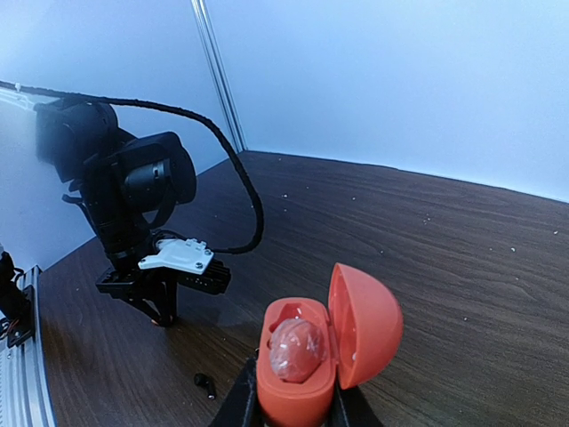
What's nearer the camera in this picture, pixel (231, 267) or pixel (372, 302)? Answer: pixel (372, 302)
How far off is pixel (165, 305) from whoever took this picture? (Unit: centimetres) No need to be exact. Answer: approx. 33 cm
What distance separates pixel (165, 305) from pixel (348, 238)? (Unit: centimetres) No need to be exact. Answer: approx. 26 cm
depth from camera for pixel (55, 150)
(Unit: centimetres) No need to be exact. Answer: approx. 22 cm
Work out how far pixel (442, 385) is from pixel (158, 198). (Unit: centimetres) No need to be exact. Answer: approx. 31 cm
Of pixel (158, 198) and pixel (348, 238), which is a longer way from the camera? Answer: pixel (348, 238)
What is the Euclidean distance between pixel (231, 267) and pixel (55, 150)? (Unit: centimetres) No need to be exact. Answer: approx. 29 cm
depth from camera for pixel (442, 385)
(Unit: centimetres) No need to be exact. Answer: approx. 21 cm
